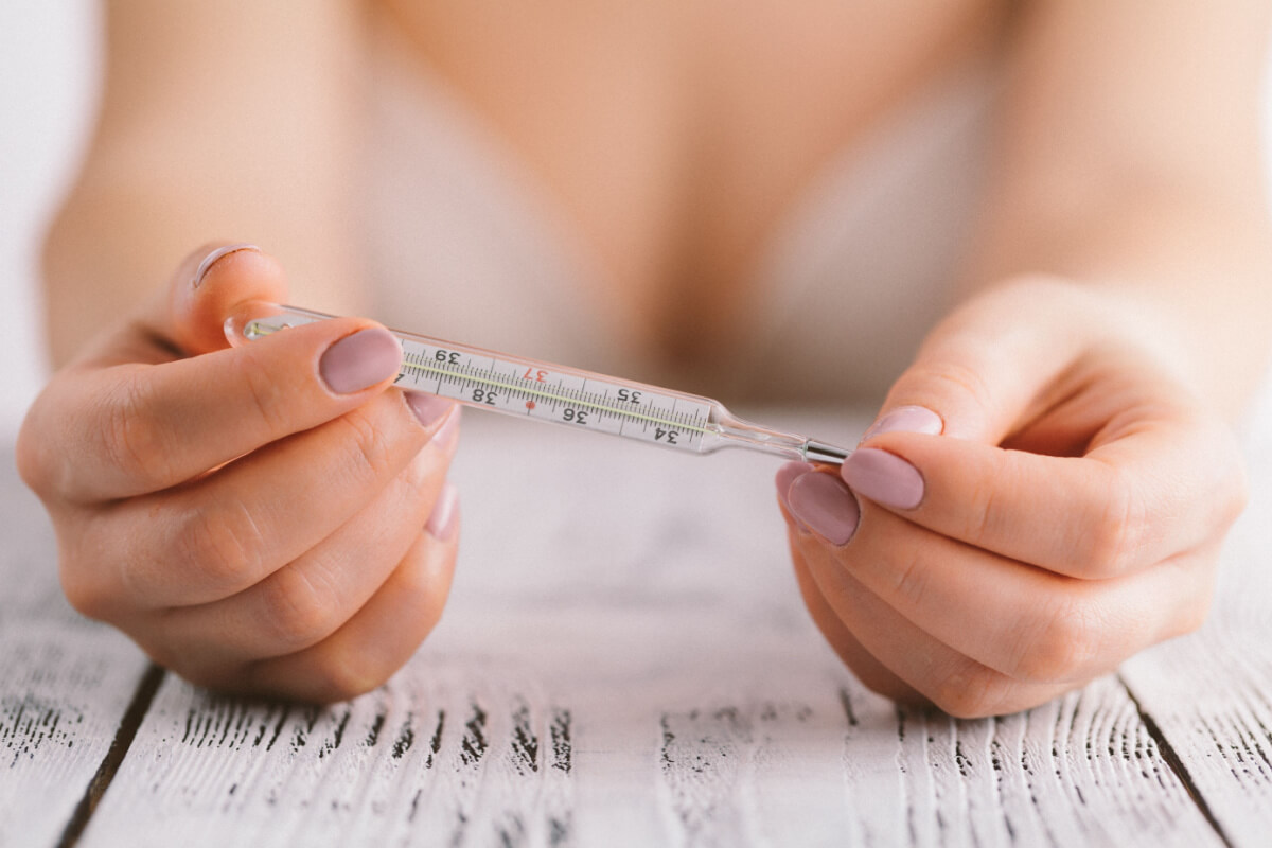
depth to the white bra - 17.7 inches
